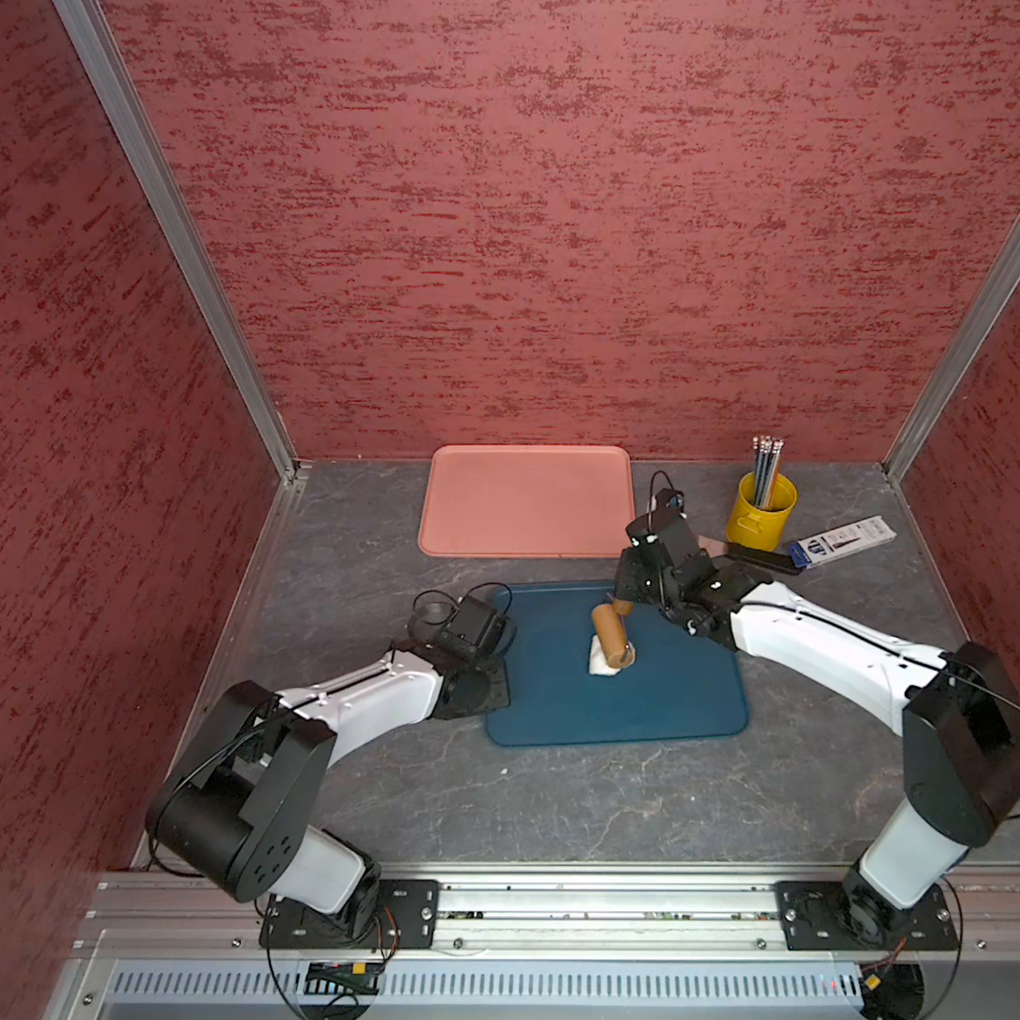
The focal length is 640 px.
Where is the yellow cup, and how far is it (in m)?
(750, 525), 1.042 m
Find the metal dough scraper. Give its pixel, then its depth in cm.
(742, 553), 107.8 cm
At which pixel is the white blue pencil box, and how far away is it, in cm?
(816, 548), 109.5 cm
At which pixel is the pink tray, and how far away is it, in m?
(491, 500), 1.176 m
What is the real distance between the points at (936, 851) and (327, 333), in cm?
105.3
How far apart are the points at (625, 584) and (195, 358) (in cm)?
74.1
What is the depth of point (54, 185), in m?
0.695
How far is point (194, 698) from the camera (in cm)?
97.7
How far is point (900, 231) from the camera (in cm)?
91.4
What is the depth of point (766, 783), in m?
0.858
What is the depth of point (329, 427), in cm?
120.7
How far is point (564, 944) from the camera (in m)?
0.747
